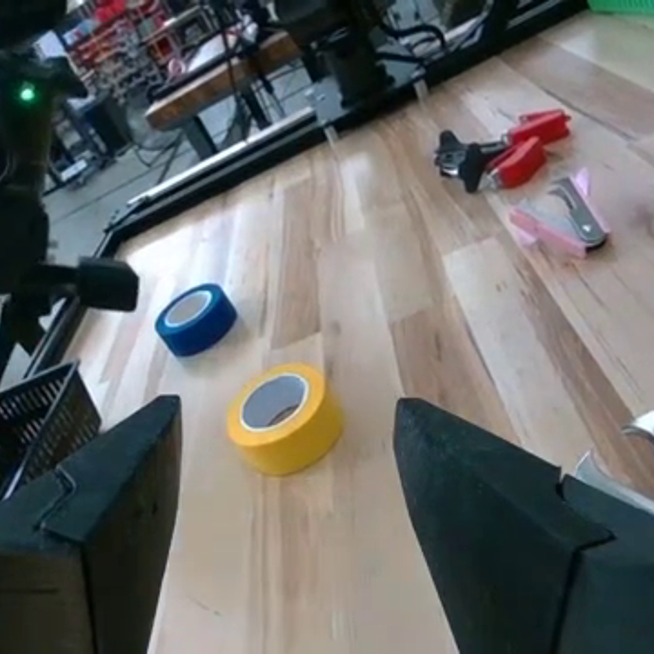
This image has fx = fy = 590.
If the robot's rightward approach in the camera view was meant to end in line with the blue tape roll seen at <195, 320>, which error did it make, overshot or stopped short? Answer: overshot
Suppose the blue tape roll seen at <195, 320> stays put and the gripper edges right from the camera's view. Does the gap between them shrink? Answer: no
